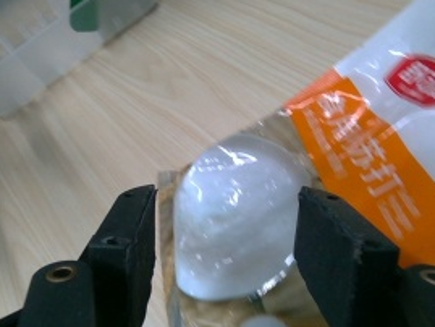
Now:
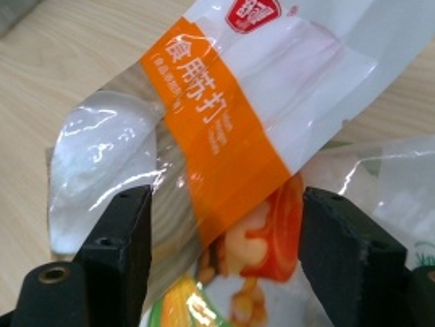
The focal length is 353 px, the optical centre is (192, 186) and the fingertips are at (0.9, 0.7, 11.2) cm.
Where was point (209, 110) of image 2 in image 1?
[377, 182]
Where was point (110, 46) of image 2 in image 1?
[224, 72]
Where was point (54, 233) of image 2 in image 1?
[183, 273]
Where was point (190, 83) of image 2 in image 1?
[345, 144]
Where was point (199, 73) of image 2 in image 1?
[360, 137]
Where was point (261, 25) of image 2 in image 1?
out of view
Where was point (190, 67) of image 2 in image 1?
[341, 125]
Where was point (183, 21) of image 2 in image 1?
[334, 74]
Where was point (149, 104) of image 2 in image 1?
[294, 156]
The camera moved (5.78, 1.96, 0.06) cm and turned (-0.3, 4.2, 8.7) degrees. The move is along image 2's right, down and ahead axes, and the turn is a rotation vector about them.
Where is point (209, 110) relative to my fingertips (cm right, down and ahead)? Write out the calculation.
Match in image 1: (377, 182)
Lens distortion: small
Corrected for the turn = (377, 182) rotated by (0.3, -4.2, -8.7) degrees = (343, 155)
Shift in x = 343 - 209 = 134 px
Pixels from centre = 343 - 192 = 151 px
Depth = (focal length * move right - pixels from centre * move ahead) / shift = (353 * 5.78 - 151 * 0.06) / 134 = (2040.34 - 9.06) / 134 = 2031.28 / 134 = 15.2 cm
Right of the camera = (x - centre x) * depth / focal length = (209 - 192) * 15.2 / 353 = 0.7 cm
Down from the camera = (y - centre y) * depth / focal length = (110 - 186) * 15.2 / 353 = -3.3 cm
Offset = (right, down, depth) - fingertips = (0.7, -3.3, 15.2) - (0.9, 0.7, 11.2) = (-0.2, -4.0, 4.0) cm
Between the fingers? no
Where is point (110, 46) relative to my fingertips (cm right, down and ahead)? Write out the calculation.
Match in image 1: (224, 72)
Lens distortion: small
Corrected for the turn = (224, 72) rotated by (0.3, -4.2, -8.7) degrees = (180, 69)
Shift in x = 180 - 110 = 70 px
Pixels from centre = 180 - 192 = -12 px
Depth = (focal length * move right - pixels from centre * move ahead) / shift = (353 * 5.78 - (-12) * 0.06) / 70 = (2040.34 - (-0.72)) / 70 = 2041.06 / 70 = 29.2 cm
Right of the camera = (x - centre x) * depth / focal length = (110 - 192) * 29.2 / 353 = -6.8 cm
Down from the camera = (y - centre y) * depth / focal length = (46 - 186) * 29.2 / 353 = -11.6 cm
Offset = (right, down, depth) - fingertips = (-6.8, -11.6, 29.2) - (0.9, 0.7, 11.2) = (-7.7, -12.3, 18.0) cm
Between the fingers? no
